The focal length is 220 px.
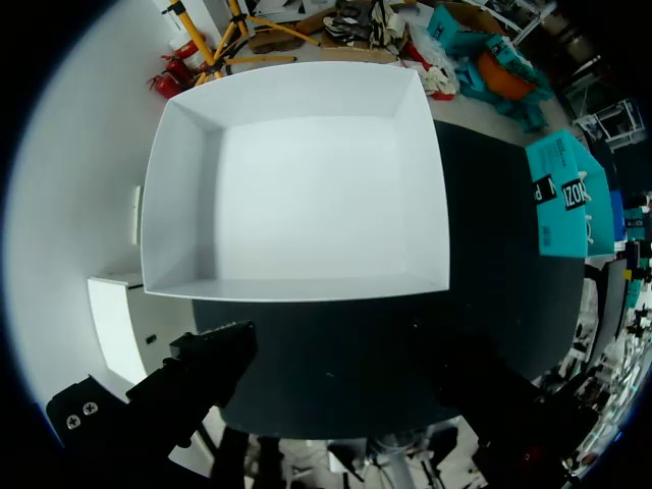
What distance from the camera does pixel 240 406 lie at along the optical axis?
13.66 inches

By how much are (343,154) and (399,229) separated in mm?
158

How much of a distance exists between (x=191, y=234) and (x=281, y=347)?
0.257 m

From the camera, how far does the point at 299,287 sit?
0.273 metres

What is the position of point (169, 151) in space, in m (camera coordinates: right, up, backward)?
(-0.253, 0.154, -0.238)

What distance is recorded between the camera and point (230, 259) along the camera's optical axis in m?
0.341

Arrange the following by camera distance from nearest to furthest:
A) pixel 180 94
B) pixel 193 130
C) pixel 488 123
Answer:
pixel 180 94
pixel 193 130
pixel 488 123

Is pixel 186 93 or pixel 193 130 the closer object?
pixel 186 93

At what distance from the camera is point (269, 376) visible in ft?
1.134

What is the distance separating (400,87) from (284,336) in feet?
1.462

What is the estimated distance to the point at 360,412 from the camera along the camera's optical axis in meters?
0.348

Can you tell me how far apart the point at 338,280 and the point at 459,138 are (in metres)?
0.378

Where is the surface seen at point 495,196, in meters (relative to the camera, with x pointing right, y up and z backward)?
(0.344, 0.113, -0.346)

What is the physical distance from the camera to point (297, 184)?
34.0cm

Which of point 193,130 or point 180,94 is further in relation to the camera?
point 193,130

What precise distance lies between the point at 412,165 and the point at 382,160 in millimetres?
71

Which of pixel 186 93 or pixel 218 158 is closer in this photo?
pixel 186 93

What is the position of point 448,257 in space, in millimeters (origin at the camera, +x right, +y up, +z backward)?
(123, -8, -203)

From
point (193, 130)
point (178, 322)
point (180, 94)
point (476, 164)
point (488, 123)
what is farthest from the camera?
point (488, 123)

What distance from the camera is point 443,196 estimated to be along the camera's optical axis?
20.4cm

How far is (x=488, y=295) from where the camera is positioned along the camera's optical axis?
0.348 m

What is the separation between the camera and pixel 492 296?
34.8 centimetres

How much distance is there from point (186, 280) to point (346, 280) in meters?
0.270
